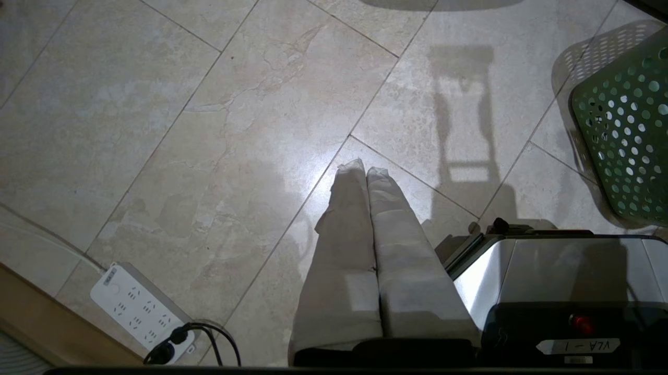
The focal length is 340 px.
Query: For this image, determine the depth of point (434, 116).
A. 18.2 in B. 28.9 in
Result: B
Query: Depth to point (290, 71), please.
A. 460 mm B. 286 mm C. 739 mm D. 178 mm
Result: C
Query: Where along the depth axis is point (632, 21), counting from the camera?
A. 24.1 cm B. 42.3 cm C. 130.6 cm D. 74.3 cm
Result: D
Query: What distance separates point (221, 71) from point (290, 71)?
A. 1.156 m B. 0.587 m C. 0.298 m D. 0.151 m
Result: D
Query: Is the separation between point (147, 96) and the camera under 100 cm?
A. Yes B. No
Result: A
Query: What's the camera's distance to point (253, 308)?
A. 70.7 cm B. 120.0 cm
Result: A
